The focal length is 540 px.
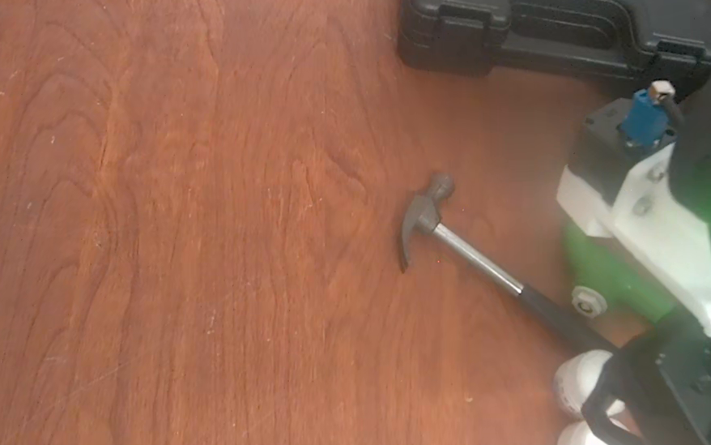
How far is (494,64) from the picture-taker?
1.302 feet

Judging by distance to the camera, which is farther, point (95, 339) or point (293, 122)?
point (293, 122)

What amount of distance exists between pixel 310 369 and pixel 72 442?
12.5 cm

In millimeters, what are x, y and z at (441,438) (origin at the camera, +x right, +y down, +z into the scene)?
(51, 115, 316)

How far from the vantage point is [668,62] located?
1.159 ft

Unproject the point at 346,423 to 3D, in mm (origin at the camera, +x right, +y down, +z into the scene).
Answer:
(-3, 105, 317)

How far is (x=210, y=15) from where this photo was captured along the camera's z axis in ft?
1.352

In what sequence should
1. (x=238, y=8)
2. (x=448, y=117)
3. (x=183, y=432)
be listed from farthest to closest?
(x=238, y=8)
(x=448, y=117)
(x=183, y=432)

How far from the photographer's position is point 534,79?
1.321 ft

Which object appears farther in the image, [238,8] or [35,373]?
[238,8]

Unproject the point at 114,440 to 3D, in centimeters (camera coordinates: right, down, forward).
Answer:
(-12.4, 10.6, 31.2)

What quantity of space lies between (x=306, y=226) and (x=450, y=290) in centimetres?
10.0

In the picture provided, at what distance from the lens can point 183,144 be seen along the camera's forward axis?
1.228 ft

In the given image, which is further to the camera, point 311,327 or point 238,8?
point 238,8

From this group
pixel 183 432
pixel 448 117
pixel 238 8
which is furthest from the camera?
pixel 238 8

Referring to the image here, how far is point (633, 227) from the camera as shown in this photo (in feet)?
0.635

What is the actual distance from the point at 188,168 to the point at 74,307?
9.9 centimetres

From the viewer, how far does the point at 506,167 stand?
37.7 centimetres

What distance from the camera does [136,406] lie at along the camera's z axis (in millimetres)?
318

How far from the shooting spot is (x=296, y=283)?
344mm

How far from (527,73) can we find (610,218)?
226mm

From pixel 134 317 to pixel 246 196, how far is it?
92 millimetres

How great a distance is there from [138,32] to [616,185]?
0.344 m
